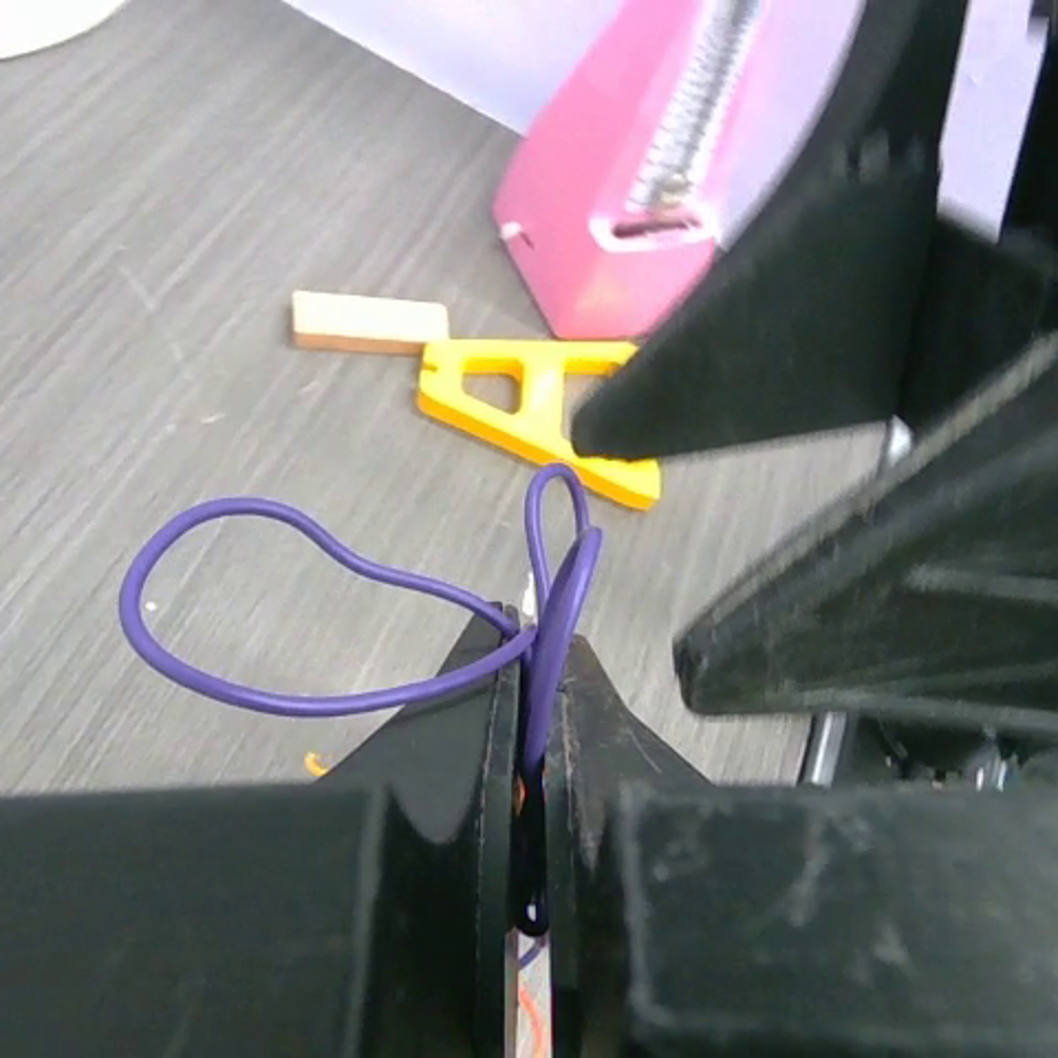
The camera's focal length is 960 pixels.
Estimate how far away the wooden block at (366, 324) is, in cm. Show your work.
Real span ≈ 7.7 cm
Edge pixels: (292, 318), (448, 332)
Span in pixels = √((448 - 292)² + (332 - 318)²) = 157 px
Depth = focal length × real span / span in pixels = 960 × 7.7 / 157 = 47.1 cm
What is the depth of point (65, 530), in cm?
39.4
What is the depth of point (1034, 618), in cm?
13.8
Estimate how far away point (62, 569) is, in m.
0.386
